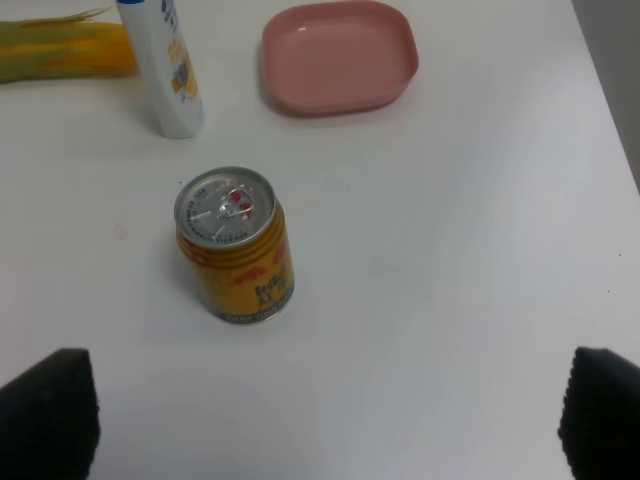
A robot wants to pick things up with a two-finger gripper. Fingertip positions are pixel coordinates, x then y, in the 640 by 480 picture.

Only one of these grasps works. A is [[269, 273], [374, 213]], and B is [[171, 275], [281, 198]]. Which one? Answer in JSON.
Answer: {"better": "B", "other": "finger_hits_object"}

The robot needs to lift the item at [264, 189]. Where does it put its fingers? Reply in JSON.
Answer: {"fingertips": [[166, 259], [301, 221]]}

